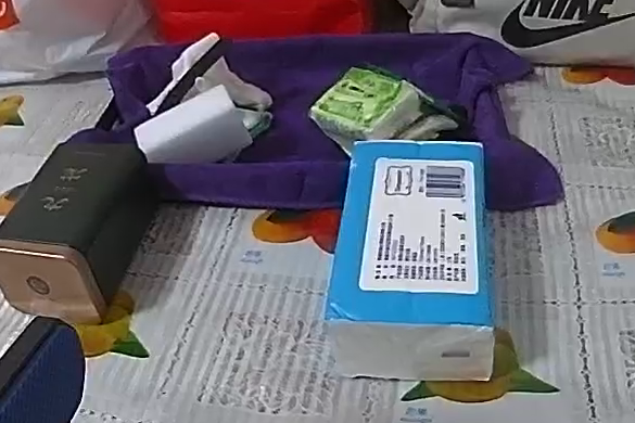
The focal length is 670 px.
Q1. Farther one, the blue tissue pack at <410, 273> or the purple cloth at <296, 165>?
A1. the purple cloth

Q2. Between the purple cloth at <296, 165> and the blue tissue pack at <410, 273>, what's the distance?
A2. ~15.4 cm

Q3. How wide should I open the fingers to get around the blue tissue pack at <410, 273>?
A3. ~8.9 cm

